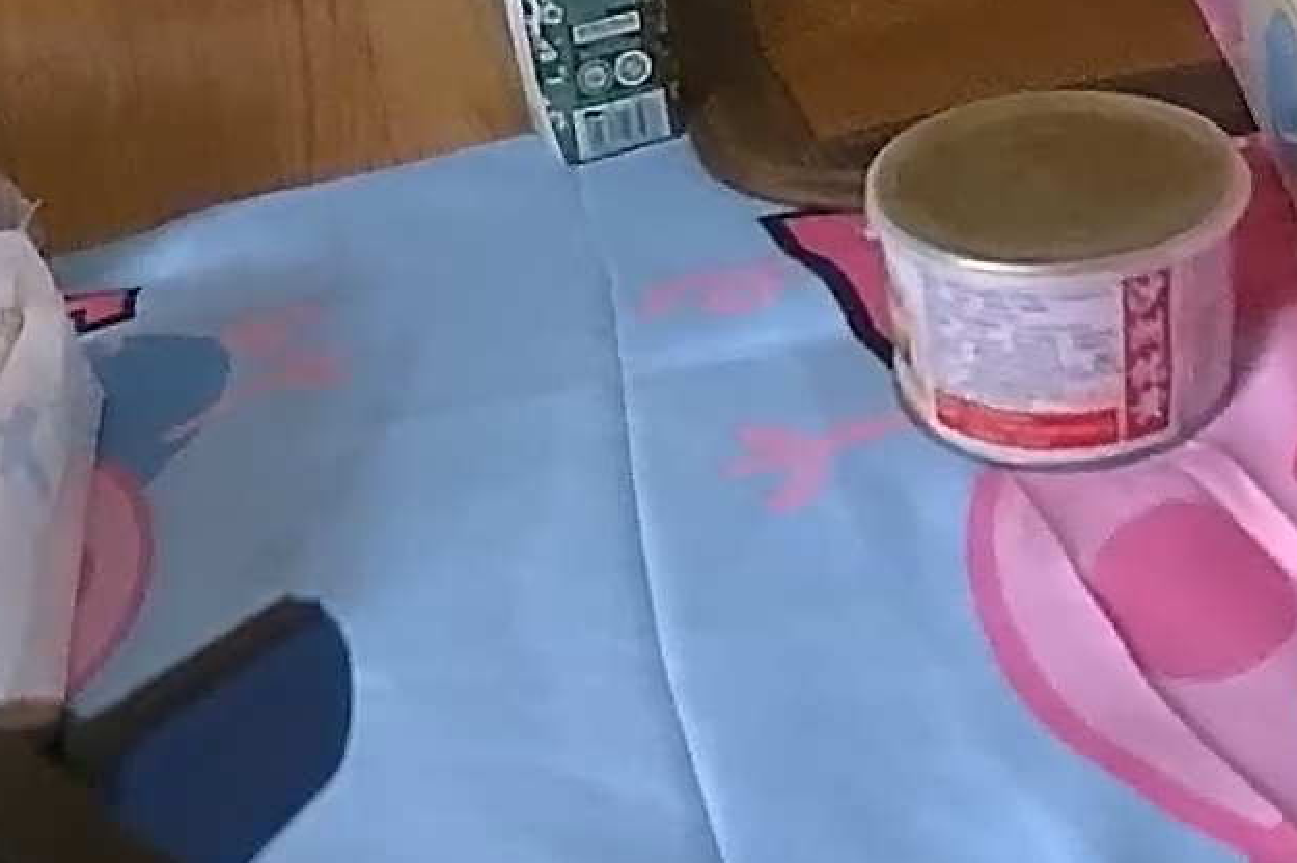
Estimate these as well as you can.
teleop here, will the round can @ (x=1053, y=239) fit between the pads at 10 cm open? yes
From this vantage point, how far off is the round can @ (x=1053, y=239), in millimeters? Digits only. 319
